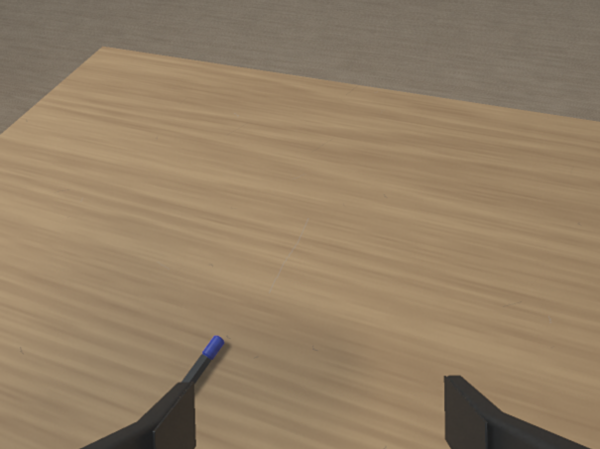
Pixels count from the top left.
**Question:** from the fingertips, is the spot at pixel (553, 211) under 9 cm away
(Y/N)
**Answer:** N.

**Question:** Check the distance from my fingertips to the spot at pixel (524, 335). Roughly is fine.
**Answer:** 14 cm.

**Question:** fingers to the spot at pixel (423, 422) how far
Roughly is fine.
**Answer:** 8 cm.

